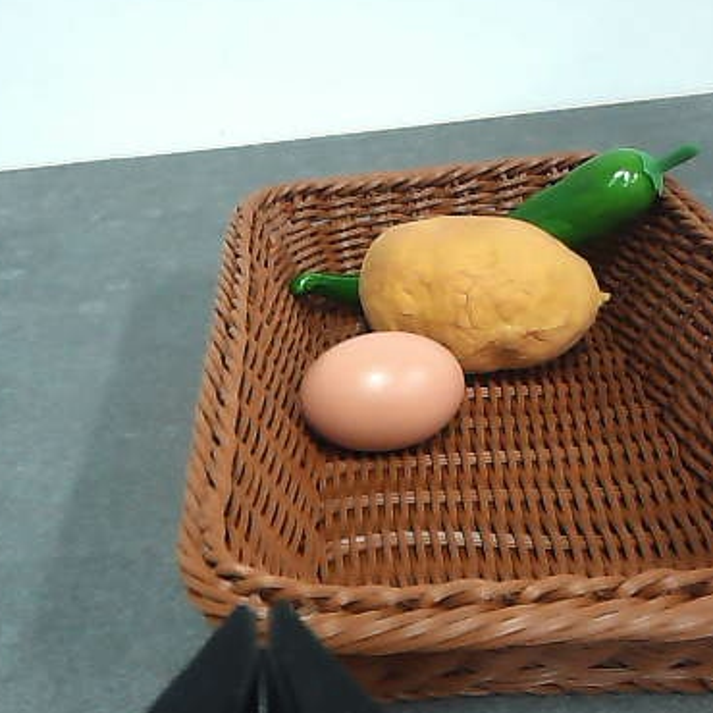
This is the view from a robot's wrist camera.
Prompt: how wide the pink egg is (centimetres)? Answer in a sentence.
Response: That'd be about 5.9 centimetres.

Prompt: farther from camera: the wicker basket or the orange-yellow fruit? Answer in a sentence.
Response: It would be the orange-yellow fruit.

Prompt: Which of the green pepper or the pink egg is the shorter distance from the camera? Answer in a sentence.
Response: The closer one is the pink egg.

